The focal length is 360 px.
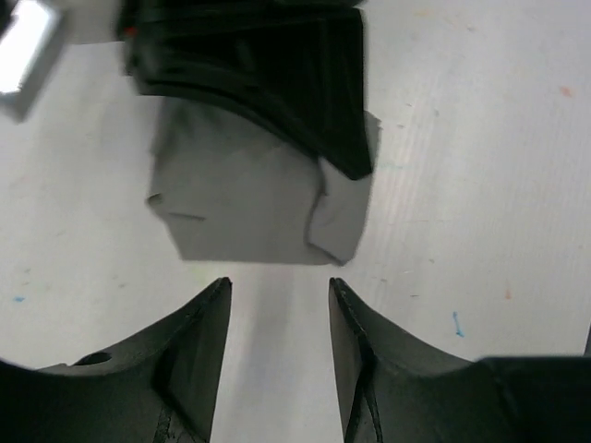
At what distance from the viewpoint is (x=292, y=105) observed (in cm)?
16.3

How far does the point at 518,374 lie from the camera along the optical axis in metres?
0.033

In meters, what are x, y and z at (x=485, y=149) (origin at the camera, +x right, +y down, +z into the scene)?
(0.115, -0.047, 0.225)

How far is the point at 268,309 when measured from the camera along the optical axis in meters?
0.222

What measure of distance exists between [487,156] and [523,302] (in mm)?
95

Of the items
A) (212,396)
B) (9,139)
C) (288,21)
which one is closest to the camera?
(212,396)

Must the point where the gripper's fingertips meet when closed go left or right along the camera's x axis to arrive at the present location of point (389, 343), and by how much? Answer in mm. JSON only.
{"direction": "right", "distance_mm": 28}

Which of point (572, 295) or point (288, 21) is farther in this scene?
point (572, 295)

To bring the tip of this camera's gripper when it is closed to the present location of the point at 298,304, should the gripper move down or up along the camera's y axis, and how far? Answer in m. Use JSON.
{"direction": "down", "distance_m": 0.025}

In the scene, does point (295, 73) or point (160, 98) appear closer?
point (295, 73)

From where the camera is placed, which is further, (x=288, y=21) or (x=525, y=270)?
(x=525, y=270)

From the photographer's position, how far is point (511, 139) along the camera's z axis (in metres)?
0.225

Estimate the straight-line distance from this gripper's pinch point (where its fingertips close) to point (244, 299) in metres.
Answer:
0.081

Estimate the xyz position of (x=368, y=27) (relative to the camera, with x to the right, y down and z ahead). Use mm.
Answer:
(42, -124, 224)

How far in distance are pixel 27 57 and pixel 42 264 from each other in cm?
14.8

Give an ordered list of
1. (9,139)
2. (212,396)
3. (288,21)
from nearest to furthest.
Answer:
1. (212,396)
2. (288,21)
3. (9,139)

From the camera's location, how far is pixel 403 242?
0.733 ft

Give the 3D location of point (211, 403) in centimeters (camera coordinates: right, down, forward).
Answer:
(-2.8, 5.6, 11.1)

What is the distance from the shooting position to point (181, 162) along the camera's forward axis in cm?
22.1

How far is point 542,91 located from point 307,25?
0.166m

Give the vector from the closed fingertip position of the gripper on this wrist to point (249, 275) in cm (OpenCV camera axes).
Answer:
(-2.4, 0.7, 7.3)

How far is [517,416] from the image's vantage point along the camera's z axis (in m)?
0.031

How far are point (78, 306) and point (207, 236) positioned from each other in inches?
3.57

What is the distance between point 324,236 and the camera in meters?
0.222

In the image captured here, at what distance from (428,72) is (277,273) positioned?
0.516 feet

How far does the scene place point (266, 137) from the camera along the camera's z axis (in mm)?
222

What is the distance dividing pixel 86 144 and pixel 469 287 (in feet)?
0.833
